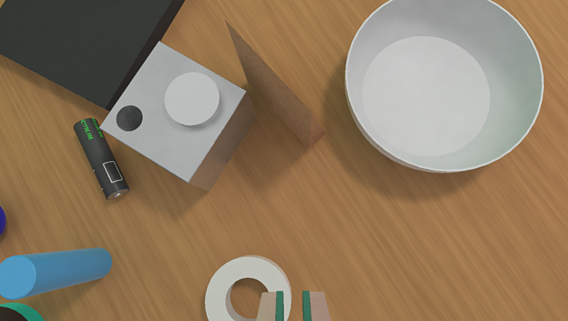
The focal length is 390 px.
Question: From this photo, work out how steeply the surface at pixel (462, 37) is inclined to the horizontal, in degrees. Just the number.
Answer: 47

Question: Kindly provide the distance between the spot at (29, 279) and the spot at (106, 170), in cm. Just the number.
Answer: 10

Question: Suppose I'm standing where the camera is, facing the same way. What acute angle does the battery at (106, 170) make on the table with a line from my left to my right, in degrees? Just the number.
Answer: 61

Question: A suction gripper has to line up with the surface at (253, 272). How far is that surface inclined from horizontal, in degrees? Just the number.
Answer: 0

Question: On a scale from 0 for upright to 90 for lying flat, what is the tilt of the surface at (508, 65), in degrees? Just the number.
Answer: 28

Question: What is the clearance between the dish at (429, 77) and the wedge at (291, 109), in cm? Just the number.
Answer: 2

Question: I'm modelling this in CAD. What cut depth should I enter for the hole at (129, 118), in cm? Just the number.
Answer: 3

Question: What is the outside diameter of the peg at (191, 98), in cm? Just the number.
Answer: 4

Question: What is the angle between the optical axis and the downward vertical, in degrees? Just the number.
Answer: 10

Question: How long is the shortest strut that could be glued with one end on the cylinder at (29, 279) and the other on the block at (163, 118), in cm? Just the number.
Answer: 8

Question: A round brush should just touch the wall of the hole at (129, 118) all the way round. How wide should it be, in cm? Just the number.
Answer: 2

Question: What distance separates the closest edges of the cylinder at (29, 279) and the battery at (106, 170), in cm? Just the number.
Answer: 4

